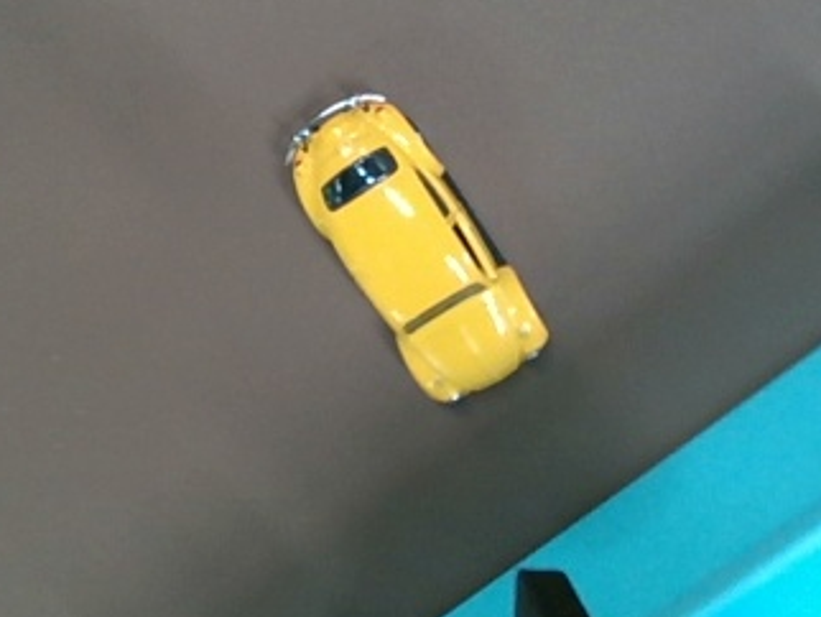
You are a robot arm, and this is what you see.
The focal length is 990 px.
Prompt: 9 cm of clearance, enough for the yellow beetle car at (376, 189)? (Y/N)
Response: Y.

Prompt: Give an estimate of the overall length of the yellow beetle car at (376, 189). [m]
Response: 0.109 m, roughly.

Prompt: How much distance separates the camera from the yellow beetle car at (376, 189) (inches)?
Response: Roughly 12.5 in.

